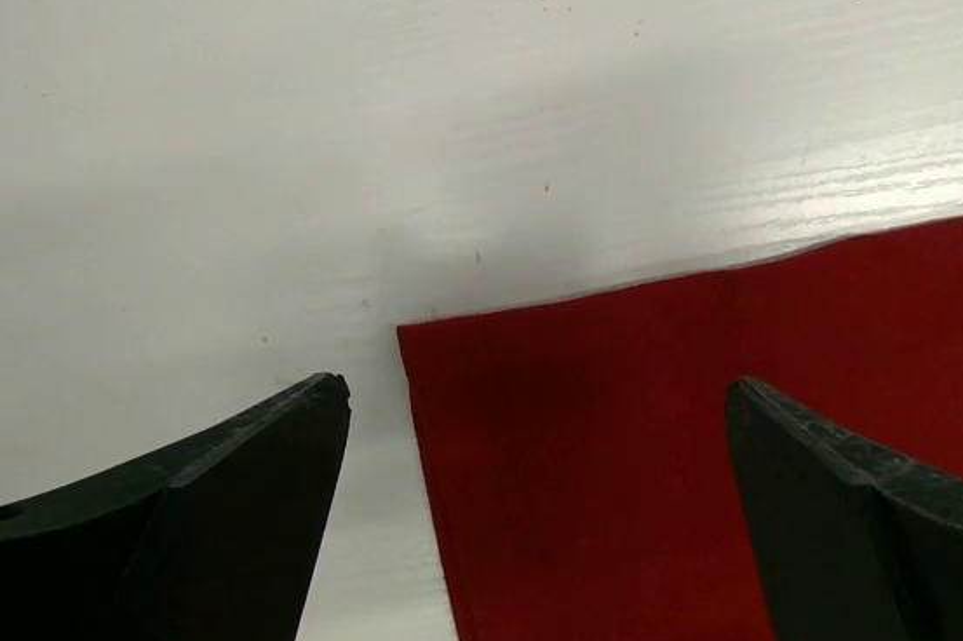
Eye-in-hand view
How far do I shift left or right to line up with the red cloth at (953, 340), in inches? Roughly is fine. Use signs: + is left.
-5

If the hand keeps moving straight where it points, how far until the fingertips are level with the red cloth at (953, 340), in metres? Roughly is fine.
0.04

